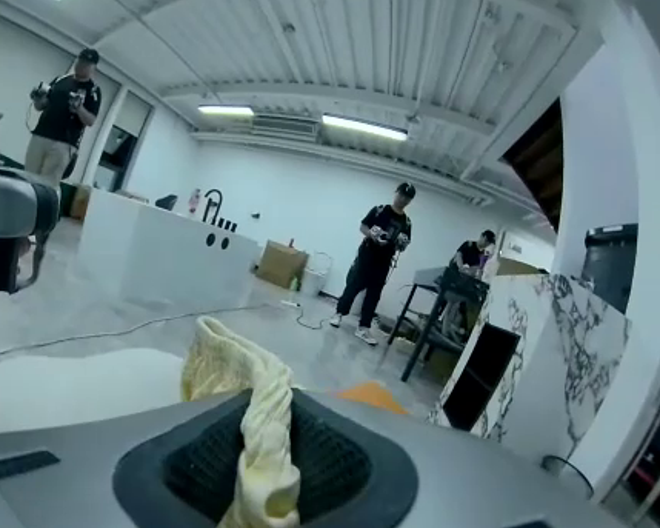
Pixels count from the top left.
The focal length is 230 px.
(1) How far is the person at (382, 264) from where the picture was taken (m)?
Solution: ~2.35 metres
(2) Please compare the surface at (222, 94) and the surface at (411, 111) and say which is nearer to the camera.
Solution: The surface at (411, 111)
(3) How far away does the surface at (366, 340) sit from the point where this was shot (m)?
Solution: ~2.28 metres
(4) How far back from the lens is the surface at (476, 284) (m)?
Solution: ~1.55 metres
